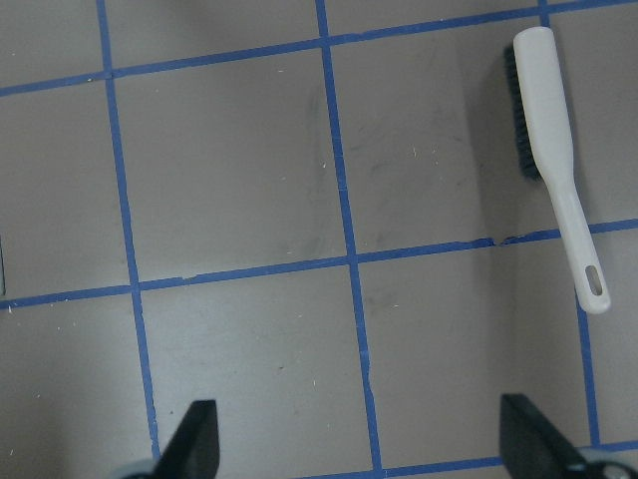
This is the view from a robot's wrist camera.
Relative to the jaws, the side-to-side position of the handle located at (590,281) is 22.7 cm right.
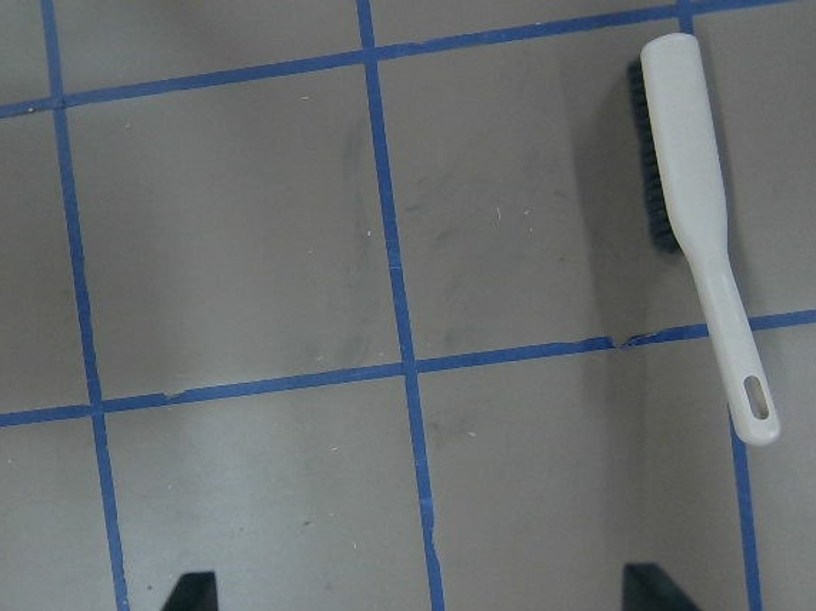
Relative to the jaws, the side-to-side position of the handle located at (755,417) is 22.6 cm right.
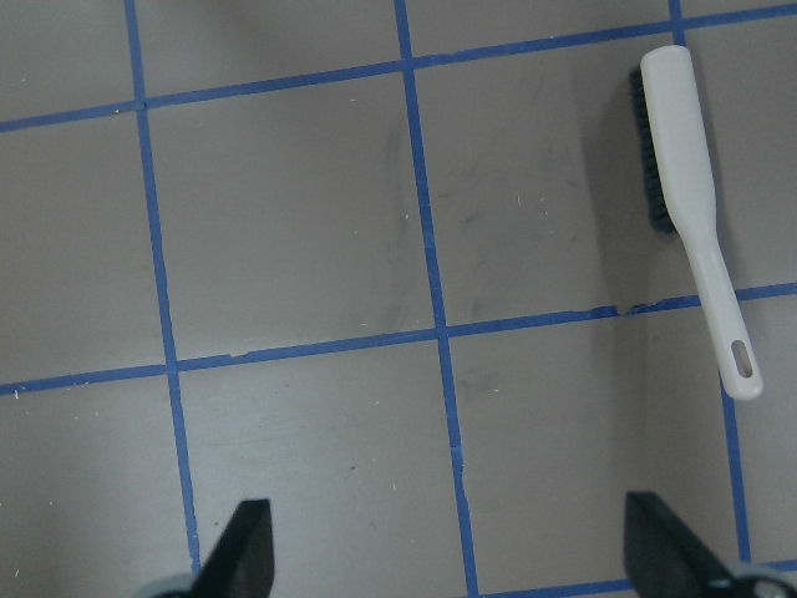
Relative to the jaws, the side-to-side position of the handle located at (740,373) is 23.1 cm right.
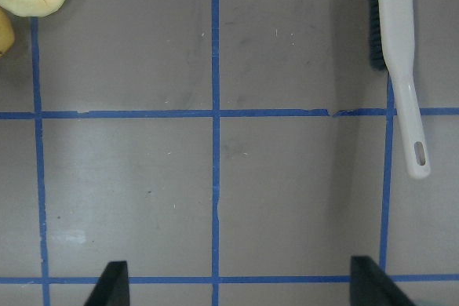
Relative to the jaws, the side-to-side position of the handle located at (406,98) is 21.9 cm right.
